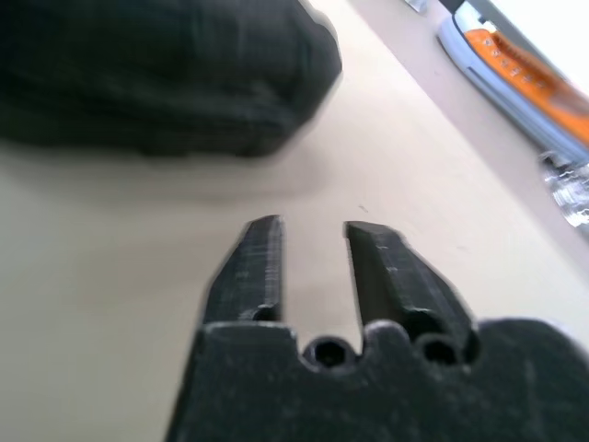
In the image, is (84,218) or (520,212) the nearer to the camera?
(84,218)

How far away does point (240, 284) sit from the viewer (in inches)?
2.80

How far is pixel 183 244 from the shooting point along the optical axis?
0.127 m

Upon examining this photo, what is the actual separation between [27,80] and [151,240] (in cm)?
5.8

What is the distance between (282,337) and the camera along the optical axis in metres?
0.062

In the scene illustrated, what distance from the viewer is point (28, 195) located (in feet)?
0.357

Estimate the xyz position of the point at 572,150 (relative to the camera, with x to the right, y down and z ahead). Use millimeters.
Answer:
(321, -78, 411)

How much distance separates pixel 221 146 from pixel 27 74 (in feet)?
0.215

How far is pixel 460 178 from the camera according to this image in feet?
0.906

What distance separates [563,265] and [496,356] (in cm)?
30.2

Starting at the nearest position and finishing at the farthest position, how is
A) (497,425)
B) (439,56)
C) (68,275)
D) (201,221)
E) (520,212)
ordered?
(497,425) → (68,275) → (201,221) → (520,212) → (439,56)

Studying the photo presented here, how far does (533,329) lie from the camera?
6.2 centimetres

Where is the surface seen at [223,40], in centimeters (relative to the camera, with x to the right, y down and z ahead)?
(-2.2, -5.8, 11.8)

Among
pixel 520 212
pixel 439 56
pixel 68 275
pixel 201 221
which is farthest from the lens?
pixel 439 56

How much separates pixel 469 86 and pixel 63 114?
46.8 cm

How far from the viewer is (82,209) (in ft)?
0.378

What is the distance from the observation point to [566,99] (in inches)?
17.06

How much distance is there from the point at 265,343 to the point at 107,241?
0.077m

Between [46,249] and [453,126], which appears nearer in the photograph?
[46,249]

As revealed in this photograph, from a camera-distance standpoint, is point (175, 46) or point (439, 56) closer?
point (175, 46)

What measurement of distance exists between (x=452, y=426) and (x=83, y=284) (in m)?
0.099

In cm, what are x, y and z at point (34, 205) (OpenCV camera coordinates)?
(-7.7, -0.4, 10.8)

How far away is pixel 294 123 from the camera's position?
0.153m
